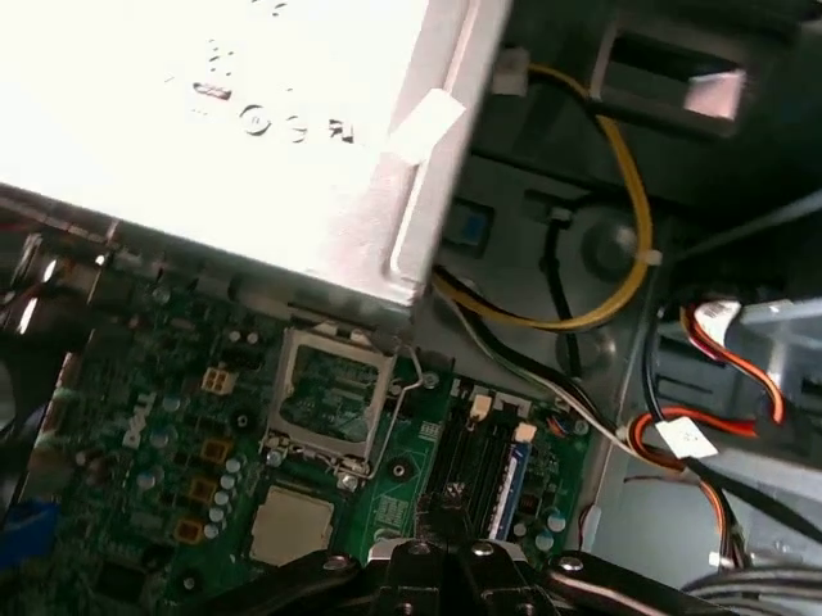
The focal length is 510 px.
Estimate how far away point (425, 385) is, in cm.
23.3
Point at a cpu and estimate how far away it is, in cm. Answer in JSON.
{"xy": [293, 524], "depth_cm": 22.3}
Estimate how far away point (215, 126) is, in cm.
10.0
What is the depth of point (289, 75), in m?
0.101
